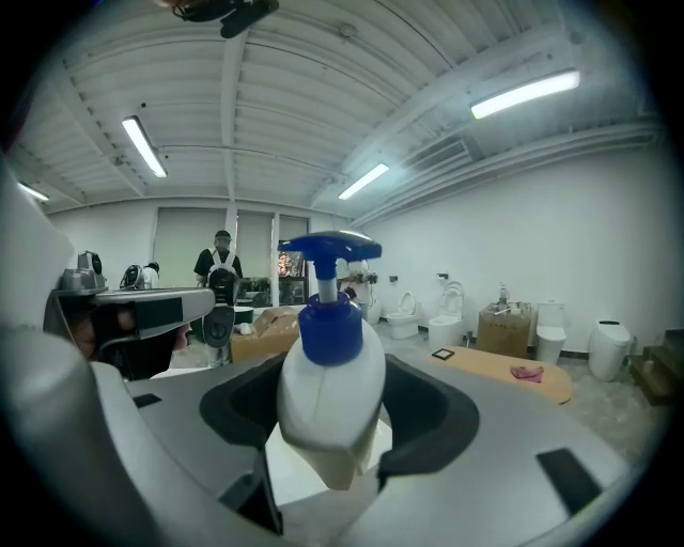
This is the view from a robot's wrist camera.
<question>Does the spot at pixel (242,212) fall at a range of less than 100 centimetres from the camera? Answer yes or no.</question>
<answer>No.</answer>
<question>Does the spot at pixel (319,161) sit beyond the 530 centimetres mark from the camera? Answer yes or no.</question>
<answer>No.</answer>
<question>So which is further, the spot at pixel (333,153) or the spot at pixel (229,331)?</question>
<answer>The spot at pixel (333,153).</answer>
<question>How long would a straight line from the spot at pixel (242,212) to the spot at pixel (404,278) be? Round it. Say it as you would aloud.</question>
<answer>Three hundred seventy-seven centimetres.</answer>
<question>From the camera's point of view, is the spot at pixel (386,253) or the spot at pixel (212,170) farther away?</question>
<answer>The spot at pixel (386,253).</answer>
<question>Quick one: depth of the spot at pixel (404,278)? Round it. Say it as you would aloud.</question>
<answer>Three hundred twenty-six centimetres.</answer>
<question>Please estimate how far the spot at pixel (386,253) lies from the spot at pixel (333,153). Round it. Say it as you would aloud.</question>
<answer>Two hundred forty centimetres.</answer>
